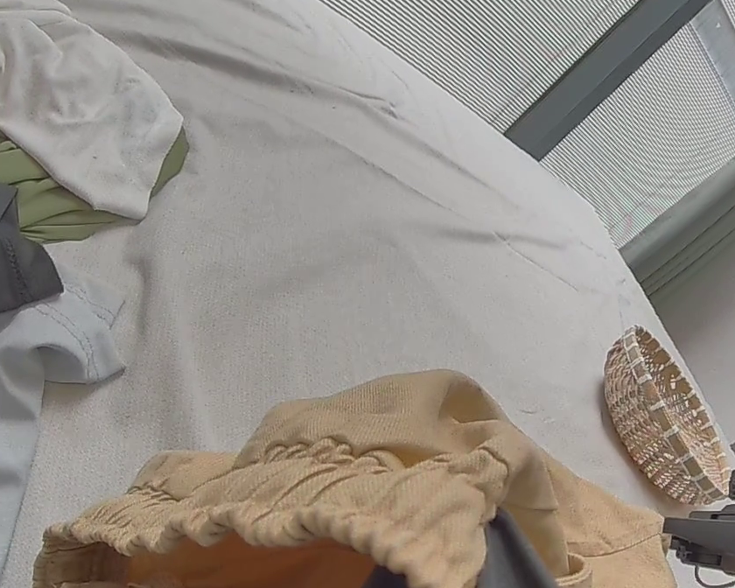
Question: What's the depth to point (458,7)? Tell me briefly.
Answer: From the viewpoint of this photo, point (458,7) is 1.118 m away.

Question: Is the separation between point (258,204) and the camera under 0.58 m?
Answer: Yes.

